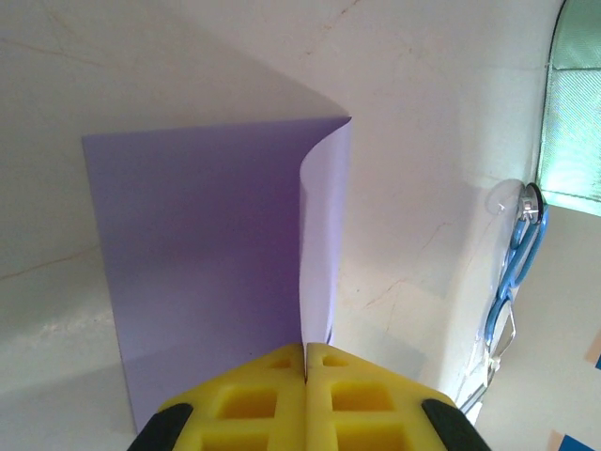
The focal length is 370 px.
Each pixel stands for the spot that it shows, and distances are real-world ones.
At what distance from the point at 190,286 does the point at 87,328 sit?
0.098 feet

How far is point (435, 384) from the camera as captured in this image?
382 millimetres

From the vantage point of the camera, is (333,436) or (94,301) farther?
(94,301)

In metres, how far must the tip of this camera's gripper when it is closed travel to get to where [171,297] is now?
0.046

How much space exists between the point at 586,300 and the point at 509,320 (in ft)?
0.409

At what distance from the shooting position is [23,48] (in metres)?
0.070

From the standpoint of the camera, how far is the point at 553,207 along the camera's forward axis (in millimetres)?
602

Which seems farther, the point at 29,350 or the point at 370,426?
the point at 29,350

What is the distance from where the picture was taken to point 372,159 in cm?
16.7

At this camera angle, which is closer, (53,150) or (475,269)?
(53,150)

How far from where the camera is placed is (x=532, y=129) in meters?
0.351

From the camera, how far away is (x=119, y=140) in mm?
87

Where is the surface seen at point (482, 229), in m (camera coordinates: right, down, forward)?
(0.163, 0.004, 0.331)

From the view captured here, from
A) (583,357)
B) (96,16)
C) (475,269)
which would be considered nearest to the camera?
(96,16)

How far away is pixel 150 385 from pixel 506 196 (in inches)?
13.93

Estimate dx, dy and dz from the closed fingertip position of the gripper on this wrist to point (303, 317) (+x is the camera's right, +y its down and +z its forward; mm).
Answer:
(0, 6, 70)

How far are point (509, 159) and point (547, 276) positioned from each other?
0.386 metres

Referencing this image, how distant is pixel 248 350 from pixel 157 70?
104 millimetres

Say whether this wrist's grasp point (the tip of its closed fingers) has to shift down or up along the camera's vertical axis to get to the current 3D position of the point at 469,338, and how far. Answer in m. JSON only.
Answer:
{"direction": "down", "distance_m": 0.098}

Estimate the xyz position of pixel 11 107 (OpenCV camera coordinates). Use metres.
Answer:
(-0.056, -0.023, 0.071)

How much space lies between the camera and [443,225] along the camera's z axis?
257 millimetres

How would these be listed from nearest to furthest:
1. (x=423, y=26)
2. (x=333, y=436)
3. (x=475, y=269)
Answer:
1. (x=333, y=436)
2. (x=423, y=26)
3. (x=475, y=269)

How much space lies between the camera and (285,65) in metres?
0.115

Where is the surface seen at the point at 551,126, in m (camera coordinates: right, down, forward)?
(0.247, -0.097, 0.361)

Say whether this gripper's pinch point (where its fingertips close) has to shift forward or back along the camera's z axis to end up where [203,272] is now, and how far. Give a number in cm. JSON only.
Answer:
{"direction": "forward", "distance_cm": 2.3}

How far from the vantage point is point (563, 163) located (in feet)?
1.258
